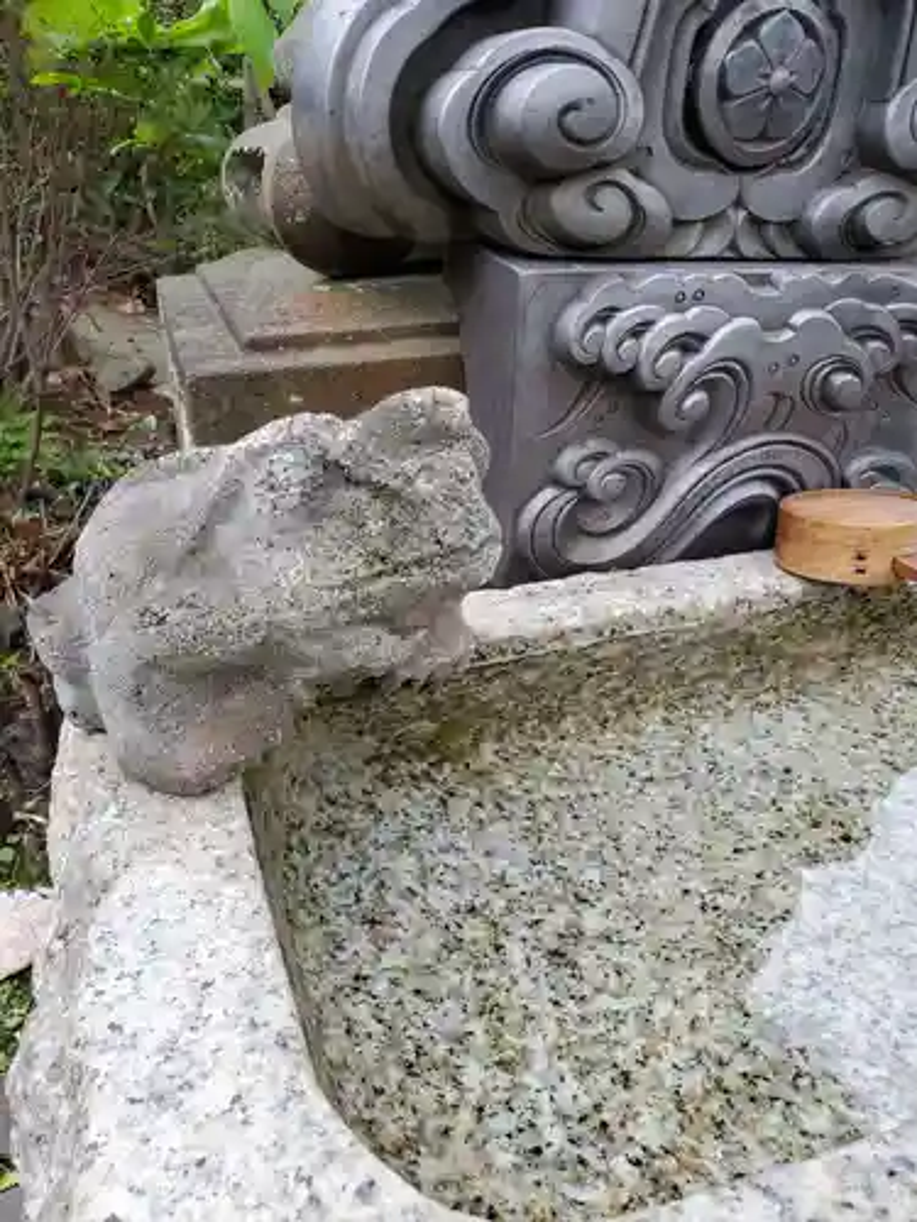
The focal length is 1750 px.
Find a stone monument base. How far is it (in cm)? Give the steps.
Position in the image: (299, 343)
Opposite edges: (169, 350), (456, 333)
Size in pixels = sqrt((456 - 169)**2 + (350 - 333)**2) = 288 px
Real size ~ 21.1 cm
Depth = focal length * real size / size in pixels = 1750 * 21.1 / 288 = 128.2 cm
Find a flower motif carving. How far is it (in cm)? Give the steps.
Position in the image: (771, 79)
Opposite edges: (751, 138), (793, 15)
Size in pixels = sqrt((793 - 751)**2 + (138 - 15)**2) = 130 px
Real size ~ 9.2 cm
Depth = focal length * real size / size in pixels = 1750 * 9.2 / 130 = 123.8 cm
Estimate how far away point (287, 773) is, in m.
1.105
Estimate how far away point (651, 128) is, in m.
1.233
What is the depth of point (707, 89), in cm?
123.0
